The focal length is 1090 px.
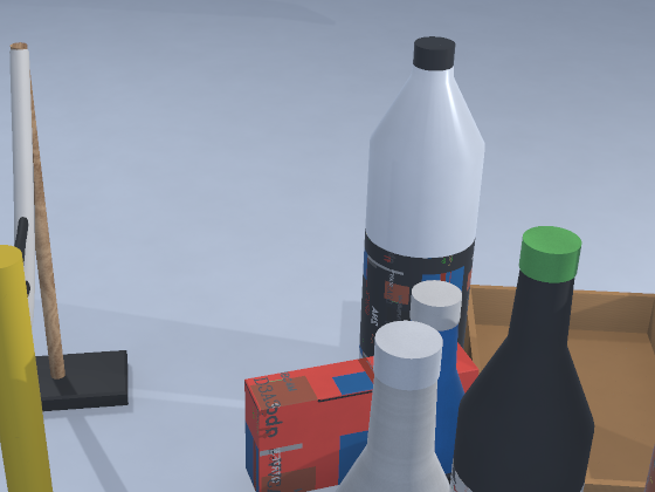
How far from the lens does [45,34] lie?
69.18 inches

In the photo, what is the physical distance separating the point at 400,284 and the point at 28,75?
32.2 cm

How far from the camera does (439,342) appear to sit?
0.485 m

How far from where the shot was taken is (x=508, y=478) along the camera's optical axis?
0.603m

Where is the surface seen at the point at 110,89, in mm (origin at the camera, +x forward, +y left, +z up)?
(1553, 310, 224)

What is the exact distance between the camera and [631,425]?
916mm

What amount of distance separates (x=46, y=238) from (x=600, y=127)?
86.0 centimetres

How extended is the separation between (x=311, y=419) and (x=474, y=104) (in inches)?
32.52

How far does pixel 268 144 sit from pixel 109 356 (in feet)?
1.673

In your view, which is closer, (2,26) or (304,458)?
(304,458)

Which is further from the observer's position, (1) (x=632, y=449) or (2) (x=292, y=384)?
(1) (x=632, y=449)

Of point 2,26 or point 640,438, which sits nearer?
point 640,438

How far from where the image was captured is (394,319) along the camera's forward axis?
87.7cm

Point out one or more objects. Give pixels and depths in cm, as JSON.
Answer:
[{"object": "bottle", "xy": [420, 193], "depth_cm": 81.8}]

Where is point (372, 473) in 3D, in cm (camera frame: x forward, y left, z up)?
(51.0, -2.1, -10.6)

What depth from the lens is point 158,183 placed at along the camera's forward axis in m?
1.294

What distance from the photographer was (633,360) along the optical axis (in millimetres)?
998

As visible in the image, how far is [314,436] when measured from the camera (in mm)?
811
